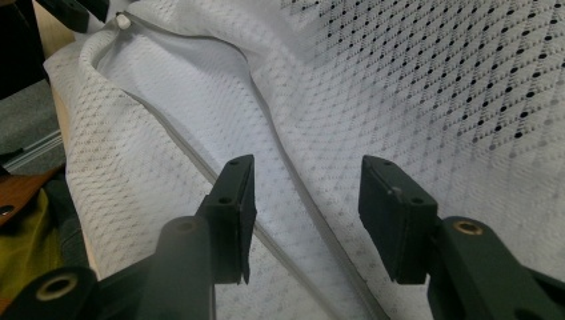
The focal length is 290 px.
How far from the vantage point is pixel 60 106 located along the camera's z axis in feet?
0.805

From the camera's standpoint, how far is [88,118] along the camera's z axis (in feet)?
0.612

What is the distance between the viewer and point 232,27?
0.664 ft

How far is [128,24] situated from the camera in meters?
0.251

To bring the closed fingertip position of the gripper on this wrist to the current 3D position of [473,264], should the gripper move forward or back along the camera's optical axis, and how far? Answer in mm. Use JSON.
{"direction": "back", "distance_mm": 59}

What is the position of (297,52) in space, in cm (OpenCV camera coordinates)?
(1.0, -7.0, 18.8)

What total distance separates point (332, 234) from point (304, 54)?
4.61 inches

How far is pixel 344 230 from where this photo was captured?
0.126 meters

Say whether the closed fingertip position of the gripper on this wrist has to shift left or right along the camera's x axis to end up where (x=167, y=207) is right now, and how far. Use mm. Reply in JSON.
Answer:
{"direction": "left", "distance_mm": 69}

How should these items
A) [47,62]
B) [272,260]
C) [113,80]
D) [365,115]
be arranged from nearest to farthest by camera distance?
1. [272,260]
2. [365,115]
3. [113,80]
4. [47,62]

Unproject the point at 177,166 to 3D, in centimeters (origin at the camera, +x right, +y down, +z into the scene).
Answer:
(-5.9, 0.4, 16.5)

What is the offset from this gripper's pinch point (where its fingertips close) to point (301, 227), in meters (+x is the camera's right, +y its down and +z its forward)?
(0.000, 0.024, 0.019)

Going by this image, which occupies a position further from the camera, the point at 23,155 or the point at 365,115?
the point at 23,155

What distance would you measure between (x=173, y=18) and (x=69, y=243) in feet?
0.665

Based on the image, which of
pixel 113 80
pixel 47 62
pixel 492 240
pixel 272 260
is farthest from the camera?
pixel 47 62

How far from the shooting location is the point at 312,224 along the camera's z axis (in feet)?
0.433

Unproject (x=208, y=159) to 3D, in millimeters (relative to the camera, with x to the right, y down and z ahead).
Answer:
(-42, 0, 165)

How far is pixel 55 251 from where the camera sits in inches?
9.46

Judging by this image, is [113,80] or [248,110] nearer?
[248,110]

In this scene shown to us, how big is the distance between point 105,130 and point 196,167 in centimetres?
7.3

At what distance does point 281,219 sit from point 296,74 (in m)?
0.096

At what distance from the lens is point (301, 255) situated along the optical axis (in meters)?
0.125

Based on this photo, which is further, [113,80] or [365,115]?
[113,80]

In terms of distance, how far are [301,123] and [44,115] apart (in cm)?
160.5

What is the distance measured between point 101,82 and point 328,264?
0.623ft

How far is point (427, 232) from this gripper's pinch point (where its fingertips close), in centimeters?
5.2

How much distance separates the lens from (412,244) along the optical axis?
7.0 cm
